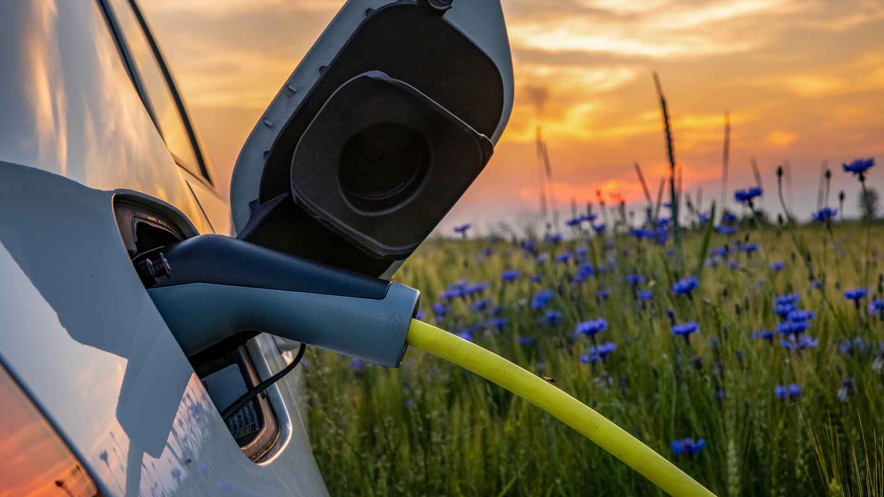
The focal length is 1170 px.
How distant is the black plastic housing near (385,164) from the charging port recess near (218,358)? Answer in a sentence. Answer: Going straight from the charging port recess near (218,358) to the black plastic housing near (385,164) covers 133 mm.
How far into the scene is the black plastic housing near (385,164), counting from the camera? Answer in a sentence. Answer: The range from the camera to the black plastic housing near (385,164) is 617 mm.
The gray charging handle is it farther from camera than point (276,134)? Return a boolean. Answer: False
Under 280 mm from the camera, the charging port recess? Return a boolean. Answer: False
What's the camera's distance to point (103,268)? Tell me briefly. Answer: The range from the camera to point (103,268) is 465 mm.
Is point (321,285) at less than 310 mm from the camera? Return a boolean. Answer: False
How far into the scene is point (7,310), counting from the camera? Tell me briefly. Answer: Point (7,310) is at a depth of 422 mm.
How far would I have to move to get from the gray charging handle near (276,299) to point (276,134) in a straight line? Answer in a sentence. Answer: The real-world distance between the gray charging handle near (276,299) and point (276,134) is approximately 129 mm.
